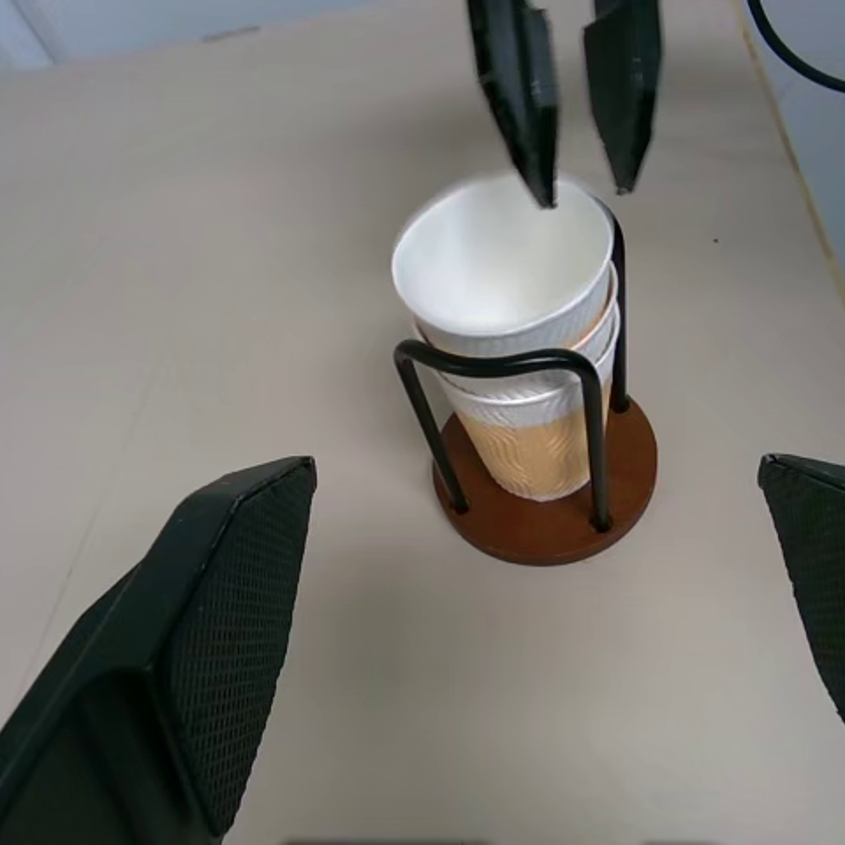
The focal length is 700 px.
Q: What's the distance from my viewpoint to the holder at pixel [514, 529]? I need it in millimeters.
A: 297
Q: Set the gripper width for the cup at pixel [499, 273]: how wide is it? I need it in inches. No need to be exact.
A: 3
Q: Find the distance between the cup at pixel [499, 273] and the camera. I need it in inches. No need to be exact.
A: 10
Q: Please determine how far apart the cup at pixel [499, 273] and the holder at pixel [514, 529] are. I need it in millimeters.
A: 109
